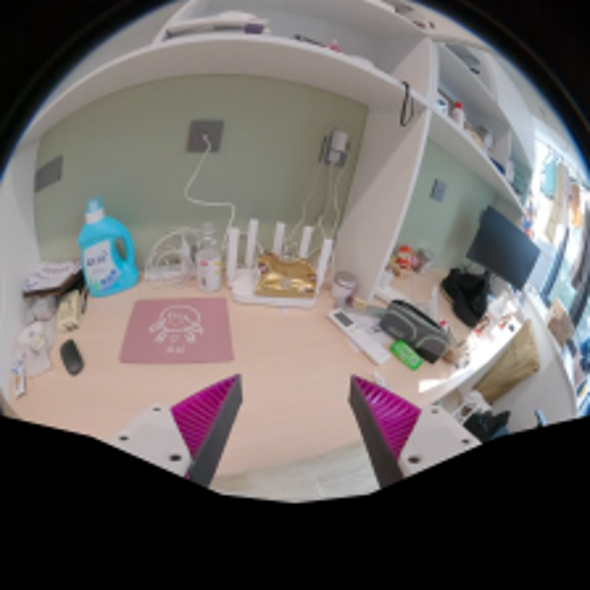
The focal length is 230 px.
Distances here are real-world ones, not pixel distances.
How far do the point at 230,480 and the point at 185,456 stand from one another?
1.094 meters

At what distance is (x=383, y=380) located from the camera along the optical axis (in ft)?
1.498

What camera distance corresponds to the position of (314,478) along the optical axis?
0.846 meters

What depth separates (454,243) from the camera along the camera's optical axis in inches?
41.40

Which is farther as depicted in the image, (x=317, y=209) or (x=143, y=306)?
(x=317, y=209)

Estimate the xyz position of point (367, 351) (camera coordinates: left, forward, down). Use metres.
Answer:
(-0.169, 0.514, 0.135)

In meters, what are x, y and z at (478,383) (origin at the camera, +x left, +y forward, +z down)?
(-1.469, 1.288, 0.716)

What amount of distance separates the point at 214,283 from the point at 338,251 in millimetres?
432

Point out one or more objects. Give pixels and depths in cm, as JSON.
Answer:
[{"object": "pink mouse mat", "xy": [180, 330], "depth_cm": 47.6}, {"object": "bench", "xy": [277, 396], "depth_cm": 40.0}]

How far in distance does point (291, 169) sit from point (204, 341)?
0.516 metres

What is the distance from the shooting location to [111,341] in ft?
1.287

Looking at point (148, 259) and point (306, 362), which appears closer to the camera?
point (306, 362)

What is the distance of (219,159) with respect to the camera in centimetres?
52.0

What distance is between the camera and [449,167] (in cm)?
72.9

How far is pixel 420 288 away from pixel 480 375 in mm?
1176

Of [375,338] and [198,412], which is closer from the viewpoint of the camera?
[198,412]

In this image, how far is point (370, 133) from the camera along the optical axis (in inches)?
21.62

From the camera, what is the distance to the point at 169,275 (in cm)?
59.8
